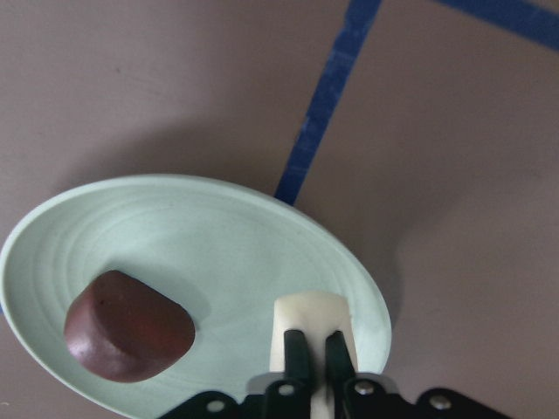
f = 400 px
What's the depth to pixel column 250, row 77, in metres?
0.152 m
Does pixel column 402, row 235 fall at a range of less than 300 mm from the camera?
yes
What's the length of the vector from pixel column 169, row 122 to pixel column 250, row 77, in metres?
0.040 m
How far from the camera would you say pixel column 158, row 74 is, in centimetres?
15.4 cm
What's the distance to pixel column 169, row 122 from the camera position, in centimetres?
16.6 cm
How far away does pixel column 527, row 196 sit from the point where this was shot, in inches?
6.8 in
